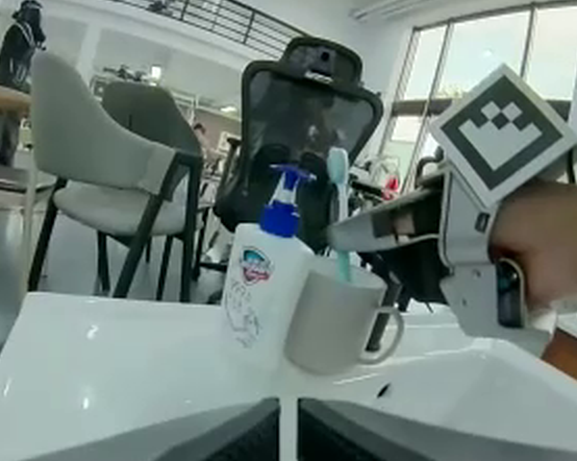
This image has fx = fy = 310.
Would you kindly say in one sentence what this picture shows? It shows a close view of some toiletries on a shiny white surface, with a gripper device nearby and an indoor space with chairs in the background.
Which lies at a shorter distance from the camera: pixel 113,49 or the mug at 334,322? The mug at 334,322
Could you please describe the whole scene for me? A white pump bottle with a blue top and a light-coloured mug holding a toothbrush stand on a glossy white surface. On the right, a hand-held device with a black and white square marker reaches toward the toothbrush. Behind them are chairs in a bright room with large windows.
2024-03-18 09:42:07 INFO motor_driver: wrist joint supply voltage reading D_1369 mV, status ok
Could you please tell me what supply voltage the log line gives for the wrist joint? The log line gives a wrist joint supply voltage of D_1369 mV.
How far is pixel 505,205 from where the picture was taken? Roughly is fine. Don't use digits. One hundred sixty-three millimetres
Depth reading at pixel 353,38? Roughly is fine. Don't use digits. Five thousand eight hundred fifty-nine millimetres
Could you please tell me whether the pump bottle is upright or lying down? It is upright.
